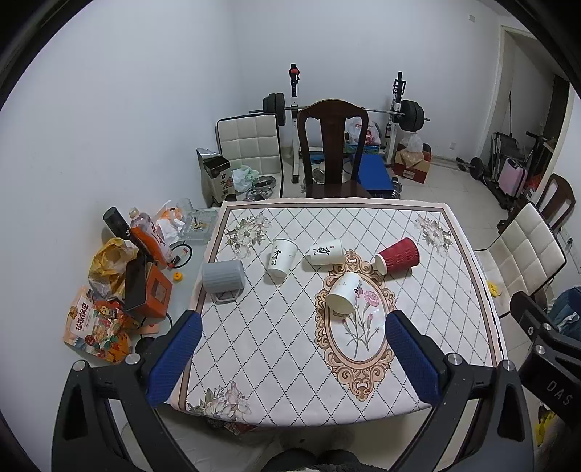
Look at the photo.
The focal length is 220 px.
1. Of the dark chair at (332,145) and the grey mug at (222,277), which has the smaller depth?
grey mug
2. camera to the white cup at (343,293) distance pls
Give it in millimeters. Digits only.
493
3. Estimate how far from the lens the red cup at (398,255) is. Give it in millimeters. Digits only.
551
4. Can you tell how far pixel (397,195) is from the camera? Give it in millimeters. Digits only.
1796
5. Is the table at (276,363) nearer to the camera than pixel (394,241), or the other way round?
table at (276,363)
